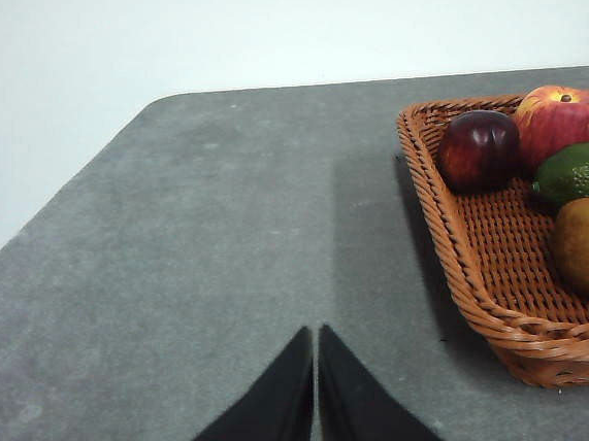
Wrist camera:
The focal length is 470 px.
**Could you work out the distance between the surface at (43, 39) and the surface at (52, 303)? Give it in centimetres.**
51.9 cm

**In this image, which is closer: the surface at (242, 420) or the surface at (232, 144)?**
the surface at (242, 420)

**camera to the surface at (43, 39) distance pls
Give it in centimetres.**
69.4 cm

